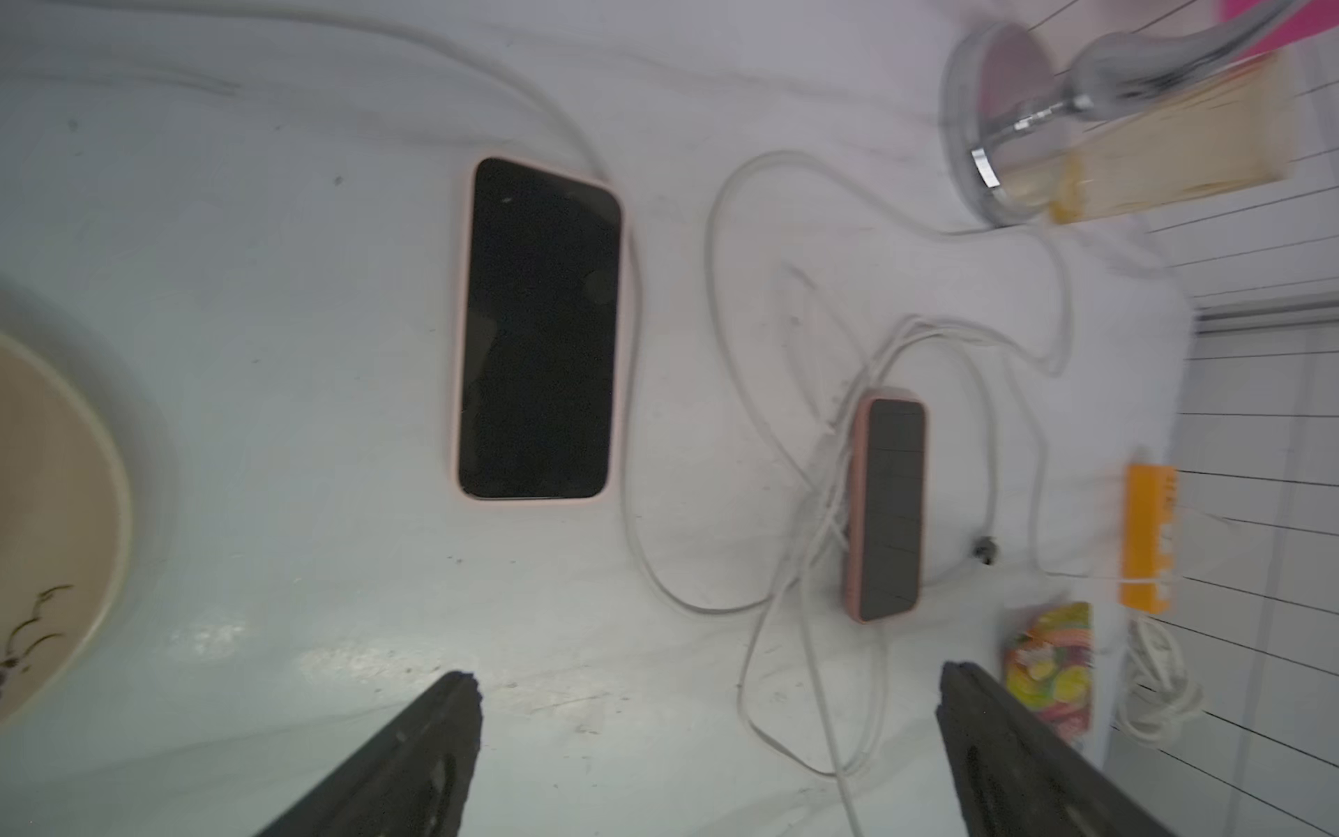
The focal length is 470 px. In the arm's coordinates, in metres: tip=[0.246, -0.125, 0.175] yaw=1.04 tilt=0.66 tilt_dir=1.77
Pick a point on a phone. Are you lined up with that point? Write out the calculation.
Phone: pixel (539, 330)
Where the gripper would land if lowered vertically: (526, 513)
Gap right in the picture: about 0.006 m
Gap up in the picture: about 0.083 m
Picture right, in the arm's axes = (cos(yaw), sin(yaw)) = (cos(1.04), sin(1.04)) = (0.506, 0.862)
Picture up, in the arm's axes = (-sin(yaw), cos(yaw)) = (-0.862, 0.506)
Move = gap right * picture right + gap up * picture up = 0.006 * (0.506, 0.862) + 0.083 * (-0.862, 0.506) = (-0.069, 0.047) m
Goal = tip + move = (0.246, -0.125) + (-0.069, 0.047) = (0.177, -0.078) m
Length of the move = sqrt((-0.069)^2 + 0.047^2) = 0.083 m
Lined up (within 0.02 m)? 0.083 >= 0.02, so no
